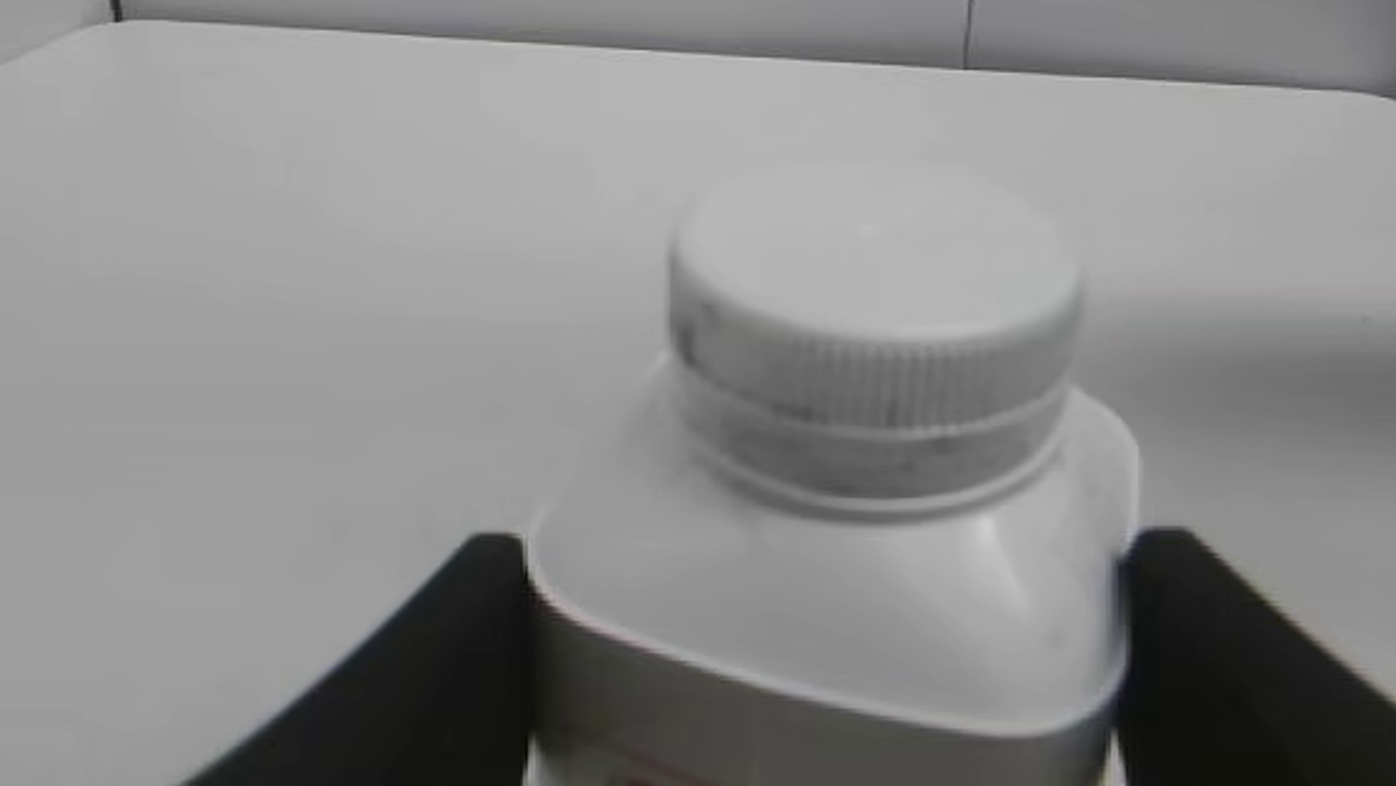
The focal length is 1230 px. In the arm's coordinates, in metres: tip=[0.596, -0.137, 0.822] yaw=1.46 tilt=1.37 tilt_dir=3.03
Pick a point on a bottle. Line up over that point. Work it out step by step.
Bottle: at (826, 709)
Where the gripper would land: below the image
Offset right in the image ≈ -0.001 m
Offset up in the image ≈ -0.022 m, ignoring height (the point only appears above the landing spot because of the viewpoint)
Image right, in the arm's axes = (cos(yaw), sin(yaw)) = (cos(1.46), sin(1.46)) = (0.111, 0.994)
Image up, in the arm's axes = (-sin(yaw), cos(yaw)) = (-0.994, 0.111)
Move = offset right × image right + offset up × image up = -0.001 × (0.111, 0.994) + (-0.022) × (-0.994, 0.111) = (0.022, -0.003) m
Goal = tip + move = (0.596, -0.137) + (0.022, -0.003) = (0.618, -0.140) m
Length of the move = √(0.022² + (-0.003)²) = 0.022 m
Lined up to begin with (within 0.02 m)? 0.022 ≥ 0.02, so no
